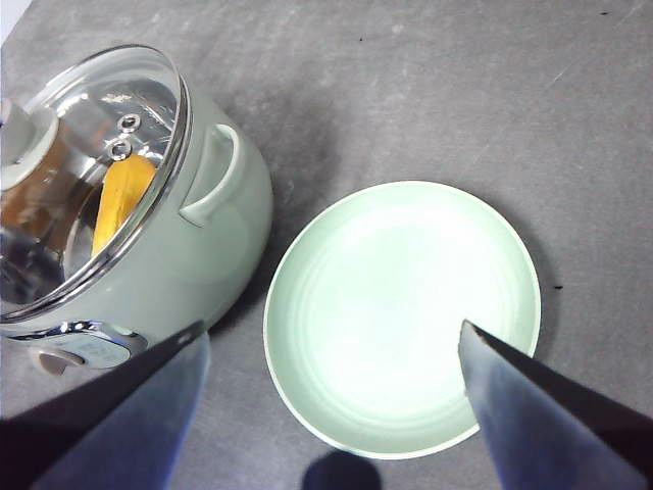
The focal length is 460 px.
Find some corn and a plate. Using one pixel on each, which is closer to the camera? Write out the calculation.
Corn: at (120, 199), depth ≈ 39.6 cm
Plate: at (403, 307), depth ≈ 34.5 cm
Compare the depths: 34.5 < 39.6
Answer: plate
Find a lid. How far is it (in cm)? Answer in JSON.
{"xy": [103, 164], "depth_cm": 44.5}
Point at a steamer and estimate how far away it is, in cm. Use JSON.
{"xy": [195, 246], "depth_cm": 33.0}
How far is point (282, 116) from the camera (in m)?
0.50
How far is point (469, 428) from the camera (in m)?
0.28
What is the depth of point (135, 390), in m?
0.09
